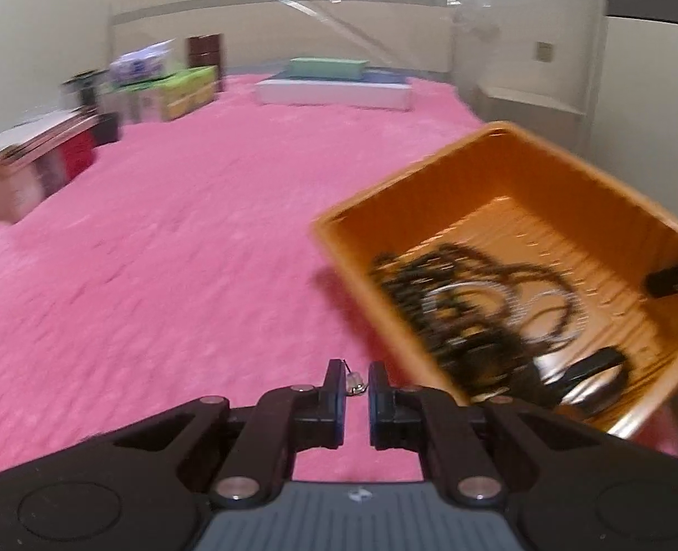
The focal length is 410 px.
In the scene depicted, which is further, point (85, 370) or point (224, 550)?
point (85, 370)

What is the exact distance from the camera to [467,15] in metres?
1.419

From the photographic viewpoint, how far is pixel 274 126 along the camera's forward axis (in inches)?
28.58

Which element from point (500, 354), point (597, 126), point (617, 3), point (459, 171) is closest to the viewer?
point (500, 354)

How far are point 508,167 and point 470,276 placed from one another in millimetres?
117

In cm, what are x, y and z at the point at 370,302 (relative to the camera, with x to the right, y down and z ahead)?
(1.9, 1.6, 25.6)

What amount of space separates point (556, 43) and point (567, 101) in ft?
0.948

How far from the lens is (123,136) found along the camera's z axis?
2.351 feet

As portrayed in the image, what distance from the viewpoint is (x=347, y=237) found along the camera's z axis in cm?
33.4

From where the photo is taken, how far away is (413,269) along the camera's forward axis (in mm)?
324

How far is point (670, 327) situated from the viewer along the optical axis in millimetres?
217

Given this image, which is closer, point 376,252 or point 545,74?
point 376,252

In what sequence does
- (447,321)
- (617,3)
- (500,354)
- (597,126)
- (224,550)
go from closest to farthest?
(224,550), (500,354), (447,321), (617,3), (597,126)

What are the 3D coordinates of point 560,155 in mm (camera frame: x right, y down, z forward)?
(178, -97, 290)

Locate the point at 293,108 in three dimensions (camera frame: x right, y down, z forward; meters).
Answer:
(-0.101, -0.359, 0.841)

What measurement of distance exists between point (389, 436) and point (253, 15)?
1822 millimetres

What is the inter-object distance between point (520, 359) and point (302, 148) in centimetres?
49.3

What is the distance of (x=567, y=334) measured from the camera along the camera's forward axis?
25.4 cm

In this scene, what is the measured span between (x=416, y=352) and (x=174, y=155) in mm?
534

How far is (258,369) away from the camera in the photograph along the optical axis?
0.259m

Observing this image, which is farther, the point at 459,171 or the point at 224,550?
the point at 459,171

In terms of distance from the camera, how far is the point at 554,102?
4.889 ft

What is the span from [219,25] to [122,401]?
1762mm
